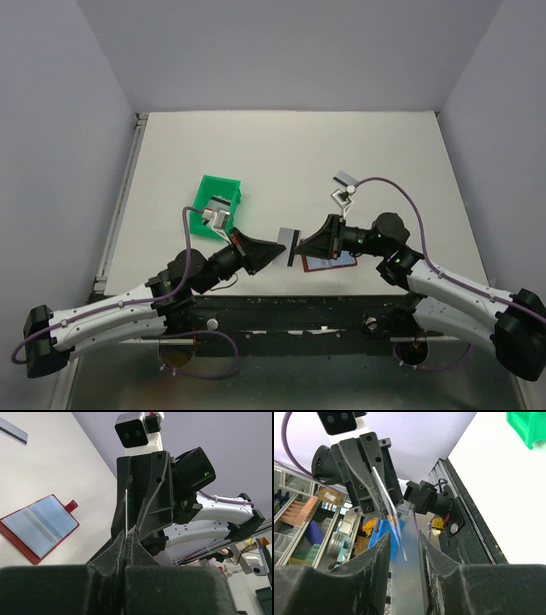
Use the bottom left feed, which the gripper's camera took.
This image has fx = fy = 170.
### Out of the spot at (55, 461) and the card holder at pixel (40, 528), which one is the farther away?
The spot at (55, 461)

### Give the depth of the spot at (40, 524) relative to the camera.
34.4 cm

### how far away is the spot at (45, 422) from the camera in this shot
54.0 cm

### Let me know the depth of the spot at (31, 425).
48.0 cm

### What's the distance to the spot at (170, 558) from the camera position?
82.1 cm

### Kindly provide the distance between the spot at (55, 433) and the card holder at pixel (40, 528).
38.1 cm

